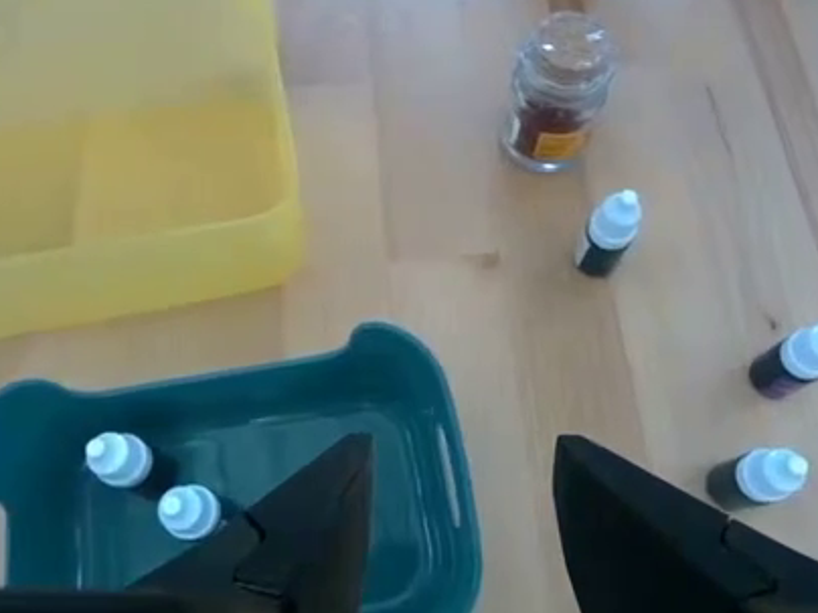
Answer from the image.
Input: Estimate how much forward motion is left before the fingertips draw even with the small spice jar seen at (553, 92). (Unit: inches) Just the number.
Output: 7.3
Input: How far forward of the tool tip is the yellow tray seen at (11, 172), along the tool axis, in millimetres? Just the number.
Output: 219
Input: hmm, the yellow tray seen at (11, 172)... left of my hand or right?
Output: left
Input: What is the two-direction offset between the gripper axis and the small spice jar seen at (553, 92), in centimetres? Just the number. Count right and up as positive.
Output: [5.0, 6.3]
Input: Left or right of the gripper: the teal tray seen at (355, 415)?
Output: left
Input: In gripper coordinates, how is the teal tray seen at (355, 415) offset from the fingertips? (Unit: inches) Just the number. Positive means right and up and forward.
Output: [-1.1, -2.3, 5.5]
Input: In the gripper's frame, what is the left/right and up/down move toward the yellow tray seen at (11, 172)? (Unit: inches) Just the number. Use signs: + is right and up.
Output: [-7.7, 1.1]
